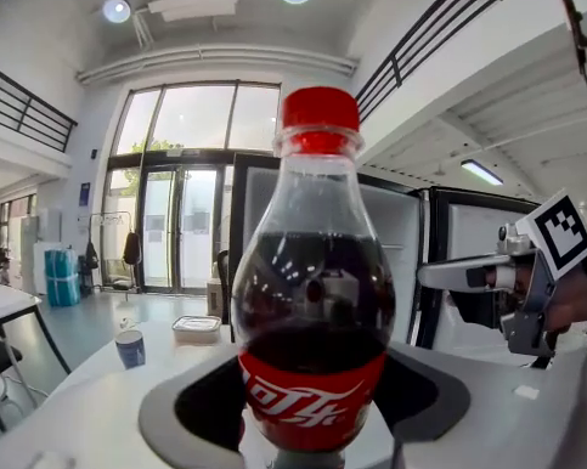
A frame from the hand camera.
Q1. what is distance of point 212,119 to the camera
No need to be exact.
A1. I'd estimate 3.1 metres.

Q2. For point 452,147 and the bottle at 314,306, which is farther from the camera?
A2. That would be point 452,147.

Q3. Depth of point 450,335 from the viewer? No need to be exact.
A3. Roughly 0.3 metres from the viewpoint.

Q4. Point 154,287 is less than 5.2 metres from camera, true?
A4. yes

